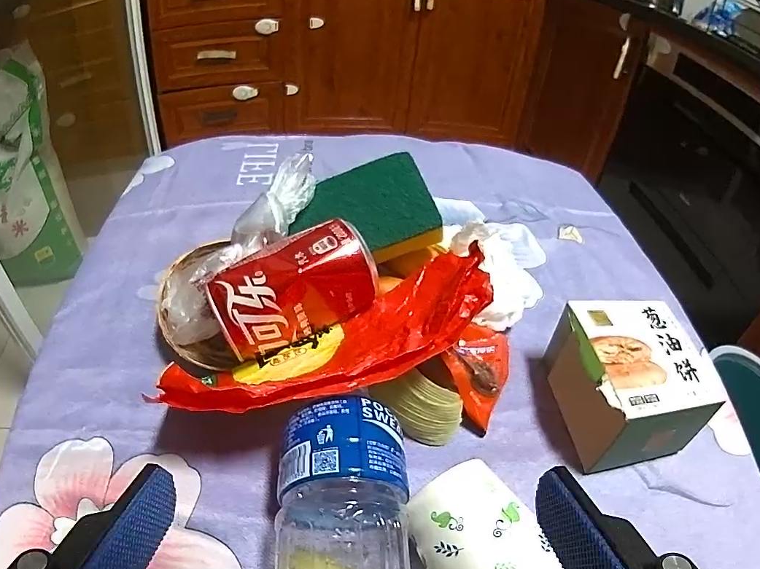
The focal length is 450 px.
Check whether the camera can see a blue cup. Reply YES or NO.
NO.
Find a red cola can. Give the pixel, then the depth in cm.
(289, 291), 24.7 centimetres
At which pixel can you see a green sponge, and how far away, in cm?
(373, 203), 31.2 centimetres
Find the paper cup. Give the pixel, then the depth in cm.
(486, 549), 17.4 centimetres
